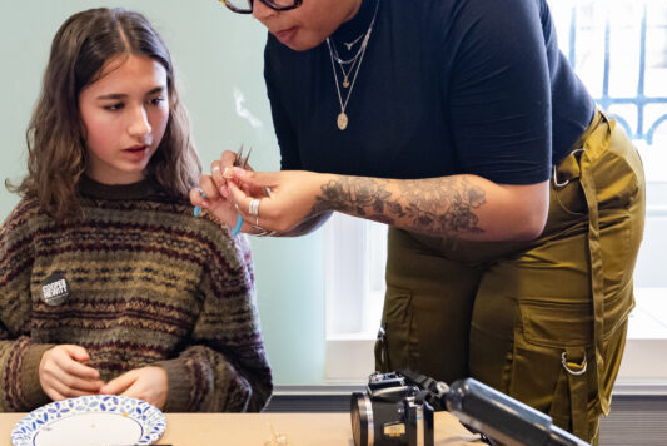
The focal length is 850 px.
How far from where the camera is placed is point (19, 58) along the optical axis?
2.43m

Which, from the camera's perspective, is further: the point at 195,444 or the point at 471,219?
the point at 471,219

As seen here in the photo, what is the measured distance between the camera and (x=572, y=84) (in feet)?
5.57

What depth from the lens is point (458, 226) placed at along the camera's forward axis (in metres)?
1.50

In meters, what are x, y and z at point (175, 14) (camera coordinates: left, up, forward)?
(0.47, 0.62, 2.45)

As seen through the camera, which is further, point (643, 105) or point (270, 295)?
point (643, 105)

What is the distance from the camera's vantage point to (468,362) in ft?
5.91

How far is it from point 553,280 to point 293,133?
60cm

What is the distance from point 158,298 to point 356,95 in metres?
0.56

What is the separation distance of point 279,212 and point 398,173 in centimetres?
27

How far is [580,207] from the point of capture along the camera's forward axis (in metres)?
1.68

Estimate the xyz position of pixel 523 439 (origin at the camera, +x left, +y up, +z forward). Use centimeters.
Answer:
(-16, -18, 75)

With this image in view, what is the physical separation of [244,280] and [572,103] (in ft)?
2.38

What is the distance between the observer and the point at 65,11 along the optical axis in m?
2.42

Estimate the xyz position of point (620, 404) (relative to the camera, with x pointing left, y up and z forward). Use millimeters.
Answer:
(-868, -550, 2764)

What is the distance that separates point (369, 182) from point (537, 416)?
2.57ft

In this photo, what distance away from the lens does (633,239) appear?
174 centimetres

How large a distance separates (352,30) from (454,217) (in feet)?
1.30

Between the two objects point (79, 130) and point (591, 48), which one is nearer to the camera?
point (79, 130)

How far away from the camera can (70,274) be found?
5.46ft

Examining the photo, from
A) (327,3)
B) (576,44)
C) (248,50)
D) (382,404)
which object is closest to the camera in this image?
(382,404)

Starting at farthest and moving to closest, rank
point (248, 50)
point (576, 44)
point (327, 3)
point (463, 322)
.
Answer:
point (576, 44) > point (248, 50) > point (463, 322) > point (327, 3)

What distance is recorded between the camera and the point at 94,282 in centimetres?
167
